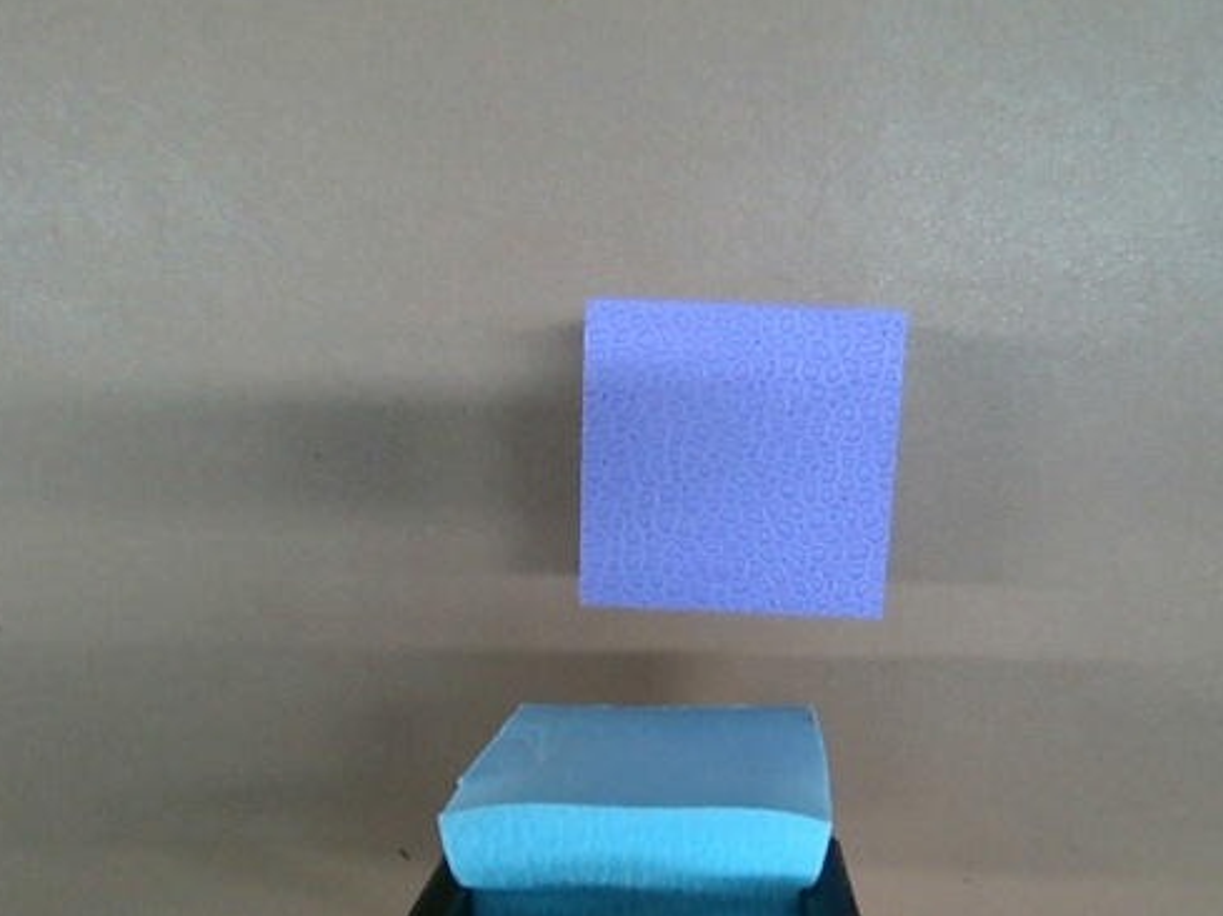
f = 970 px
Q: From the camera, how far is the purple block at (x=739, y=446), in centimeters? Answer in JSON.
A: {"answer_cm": 17.8}
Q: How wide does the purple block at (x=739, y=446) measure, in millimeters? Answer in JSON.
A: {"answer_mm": 57}
